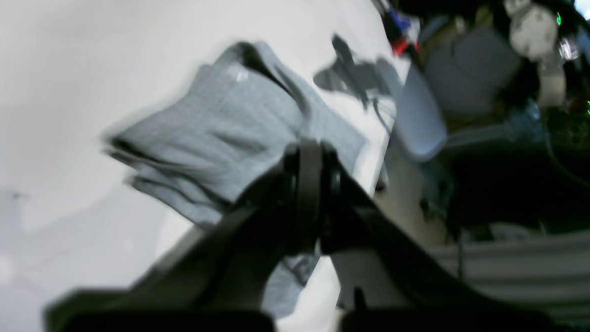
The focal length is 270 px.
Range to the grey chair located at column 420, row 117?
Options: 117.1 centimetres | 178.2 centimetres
117.1 centimetres
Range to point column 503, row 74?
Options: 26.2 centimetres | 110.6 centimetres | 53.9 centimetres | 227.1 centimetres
110.6 centimetres
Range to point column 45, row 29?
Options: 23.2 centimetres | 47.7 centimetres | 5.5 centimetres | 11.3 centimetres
23.2 centimetres
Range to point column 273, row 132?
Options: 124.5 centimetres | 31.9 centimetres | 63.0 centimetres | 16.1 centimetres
31.9 centimetres
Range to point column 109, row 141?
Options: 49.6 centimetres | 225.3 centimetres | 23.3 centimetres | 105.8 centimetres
23.3 centimetres
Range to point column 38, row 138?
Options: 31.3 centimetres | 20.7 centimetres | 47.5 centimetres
20.7 centimetres
